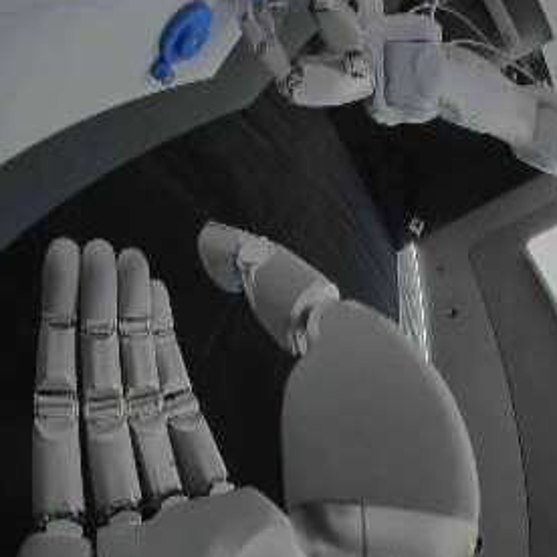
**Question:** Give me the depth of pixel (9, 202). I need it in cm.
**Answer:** Its depth is about 18.6 centimetres.

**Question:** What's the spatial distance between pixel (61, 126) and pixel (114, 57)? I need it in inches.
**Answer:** Close to 2.7 inches.

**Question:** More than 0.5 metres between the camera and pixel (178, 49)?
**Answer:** no

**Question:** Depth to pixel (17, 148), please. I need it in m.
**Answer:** Approximately 0.150 metres.

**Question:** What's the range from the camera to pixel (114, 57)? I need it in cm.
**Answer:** The depth is 18.4 centimetres.

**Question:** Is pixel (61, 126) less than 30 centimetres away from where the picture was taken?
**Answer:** yes

